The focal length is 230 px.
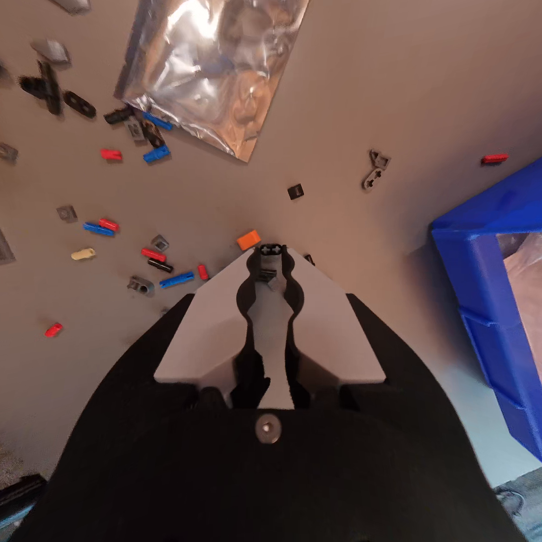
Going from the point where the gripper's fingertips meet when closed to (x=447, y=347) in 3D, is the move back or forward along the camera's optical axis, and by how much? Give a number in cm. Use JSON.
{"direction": "forward", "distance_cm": 4.6}

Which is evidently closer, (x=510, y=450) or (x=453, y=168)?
(x=453, y=168)

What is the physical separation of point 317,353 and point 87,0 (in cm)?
20.7

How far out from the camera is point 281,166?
0.15 meters

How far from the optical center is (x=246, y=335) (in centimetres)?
7.6

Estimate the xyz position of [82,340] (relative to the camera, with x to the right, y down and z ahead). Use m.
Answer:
(-0.142, 0.052, 0.171)

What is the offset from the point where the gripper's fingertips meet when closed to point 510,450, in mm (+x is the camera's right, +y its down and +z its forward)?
(249, 202, 85)

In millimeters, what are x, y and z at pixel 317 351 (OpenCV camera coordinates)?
(14, 25, 71)

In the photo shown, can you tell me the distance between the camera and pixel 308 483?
1.65 inches

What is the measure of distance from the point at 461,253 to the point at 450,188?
63mm

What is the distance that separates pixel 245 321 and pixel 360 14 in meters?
0.18

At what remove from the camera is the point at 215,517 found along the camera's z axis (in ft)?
0.12

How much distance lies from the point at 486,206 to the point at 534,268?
0.197 feet

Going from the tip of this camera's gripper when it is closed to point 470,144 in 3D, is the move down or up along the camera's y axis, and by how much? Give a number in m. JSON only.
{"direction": "up", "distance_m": 0.071}

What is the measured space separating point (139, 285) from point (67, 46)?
13.9cm

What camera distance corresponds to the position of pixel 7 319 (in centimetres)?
16.2

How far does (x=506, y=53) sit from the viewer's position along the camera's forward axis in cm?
14.2

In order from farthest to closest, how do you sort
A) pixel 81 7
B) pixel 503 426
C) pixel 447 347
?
pixel 503 426 > pixel 447 347 > pixel 81 7

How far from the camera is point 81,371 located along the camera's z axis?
0.18 m

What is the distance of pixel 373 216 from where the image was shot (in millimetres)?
164

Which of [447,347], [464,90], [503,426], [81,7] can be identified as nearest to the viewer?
[81,7]

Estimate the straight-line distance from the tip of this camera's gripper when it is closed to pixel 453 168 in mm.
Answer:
139

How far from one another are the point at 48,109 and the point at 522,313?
323mm

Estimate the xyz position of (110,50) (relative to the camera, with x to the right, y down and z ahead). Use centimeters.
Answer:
(-9.0, -12.3, 12.7)

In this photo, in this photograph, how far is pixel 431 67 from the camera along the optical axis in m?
0.14

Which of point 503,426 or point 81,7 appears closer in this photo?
point 81,7

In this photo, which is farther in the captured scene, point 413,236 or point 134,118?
point 413,236
